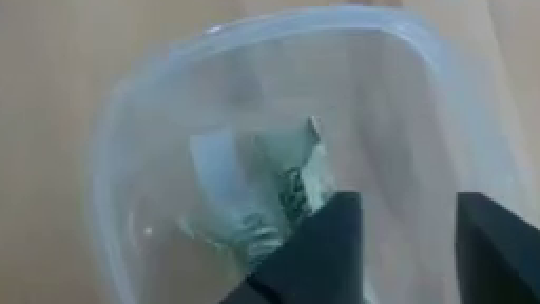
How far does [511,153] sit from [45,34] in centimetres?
14.0

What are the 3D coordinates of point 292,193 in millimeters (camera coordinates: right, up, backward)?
(6, -10, -180)

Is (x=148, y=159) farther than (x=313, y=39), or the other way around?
(x=313, y=39)

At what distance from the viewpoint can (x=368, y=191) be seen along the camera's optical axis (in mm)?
193

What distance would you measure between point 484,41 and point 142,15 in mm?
110

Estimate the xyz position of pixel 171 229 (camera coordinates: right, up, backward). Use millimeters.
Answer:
(-23, -18, -173)

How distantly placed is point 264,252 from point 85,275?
43 mm

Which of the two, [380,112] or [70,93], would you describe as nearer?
[70,93]

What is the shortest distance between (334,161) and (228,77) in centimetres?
3.7

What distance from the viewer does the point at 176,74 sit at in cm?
18.0

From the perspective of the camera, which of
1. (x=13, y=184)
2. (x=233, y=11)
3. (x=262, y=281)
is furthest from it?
(x=233, y=11)

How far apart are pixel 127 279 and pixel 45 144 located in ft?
0.120

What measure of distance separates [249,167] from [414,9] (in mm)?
76

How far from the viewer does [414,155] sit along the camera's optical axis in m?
0.201

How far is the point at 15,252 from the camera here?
161mm

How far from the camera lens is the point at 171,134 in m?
0.178

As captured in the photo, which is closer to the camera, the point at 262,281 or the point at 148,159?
the point at 262,281

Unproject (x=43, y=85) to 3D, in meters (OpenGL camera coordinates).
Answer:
(-0.053, 0.016, -0.170)

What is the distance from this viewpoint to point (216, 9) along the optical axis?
0.189 m

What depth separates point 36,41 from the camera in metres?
0.172

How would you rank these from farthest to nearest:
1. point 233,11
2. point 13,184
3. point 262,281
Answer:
point 233,11 → point 13,184 → point 262,281

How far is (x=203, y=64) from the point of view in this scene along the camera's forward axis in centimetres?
18.4

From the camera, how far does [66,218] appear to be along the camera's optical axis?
0.166m
